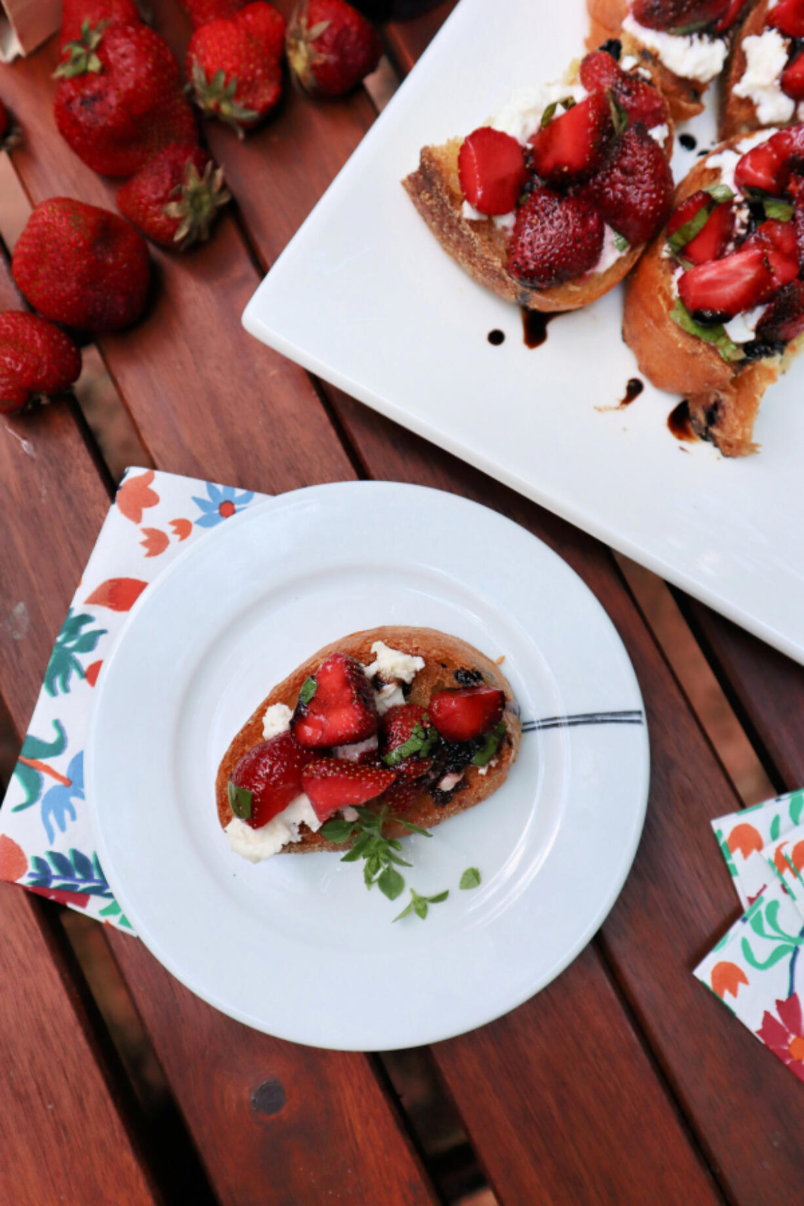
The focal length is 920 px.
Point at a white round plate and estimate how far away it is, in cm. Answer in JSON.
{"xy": [324, 902], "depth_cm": 31.8}
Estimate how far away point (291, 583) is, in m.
0.326
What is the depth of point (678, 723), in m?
0.338
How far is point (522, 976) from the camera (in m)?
0.306
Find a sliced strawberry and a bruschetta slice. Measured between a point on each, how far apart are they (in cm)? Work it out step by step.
Sliced strawberry: at (633, 186), depth ≈ 30.2 cm
Bruschetta slice: at (368, 741), depth ≈ 29.0 cm
Difference across the image ≈ 20.0 cm
Depth difference = 30.2 − 29.0 = 1.2 cm
Straight-line distance = √(difference across the image² + depth difference²) = √(20.0² + 1.2²) = 20.0 cm
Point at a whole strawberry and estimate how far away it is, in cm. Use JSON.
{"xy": [120, 98], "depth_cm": 31.8}
